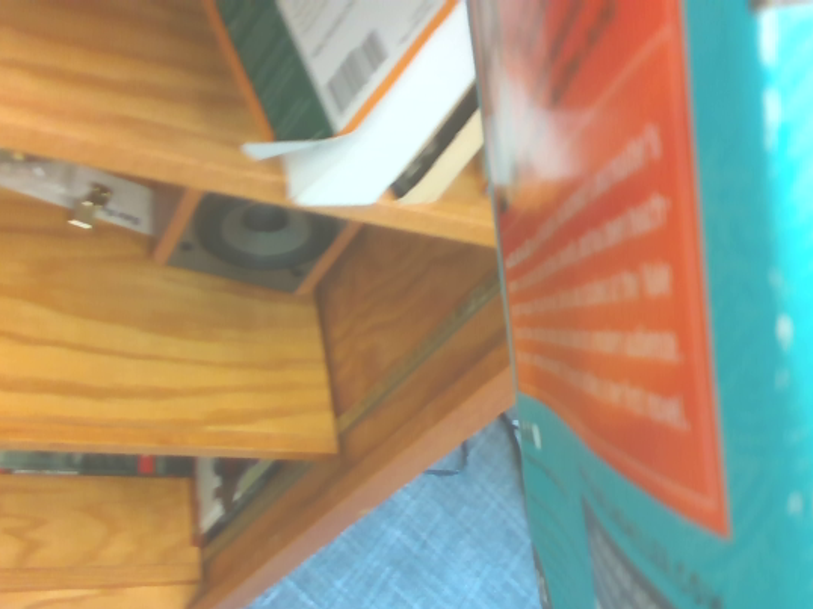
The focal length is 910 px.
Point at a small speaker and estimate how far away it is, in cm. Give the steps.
Location: (266, 245)
Edges: (186, 226), (319, 256)
Span in the image = sqrt((319 - 186)^2 + (256 - 226)^2) = 136 px
Real span: about 11.6 cm
Distance = focal length * real span / span in the image = 910 * 11.6 / 136 = 77.6 cm
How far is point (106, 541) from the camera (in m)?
1.02
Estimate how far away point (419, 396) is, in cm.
68.6
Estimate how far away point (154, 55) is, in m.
0.47
